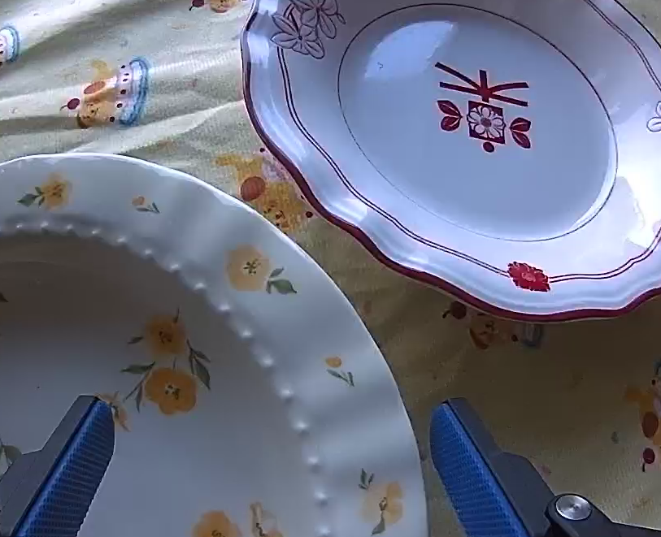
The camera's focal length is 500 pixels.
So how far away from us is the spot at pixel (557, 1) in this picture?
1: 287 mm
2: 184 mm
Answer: 2: 184 mm
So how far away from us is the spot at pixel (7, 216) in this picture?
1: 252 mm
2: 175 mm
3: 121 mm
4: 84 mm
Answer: 3: 121 mm
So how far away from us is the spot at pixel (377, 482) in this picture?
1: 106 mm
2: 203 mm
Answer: 1: 106 mm
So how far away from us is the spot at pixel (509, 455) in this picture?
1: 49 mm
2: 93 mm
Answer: 2: 93 mm
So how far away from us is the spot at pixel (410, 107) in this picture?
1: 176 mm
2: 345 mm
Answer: 1: 176 mm
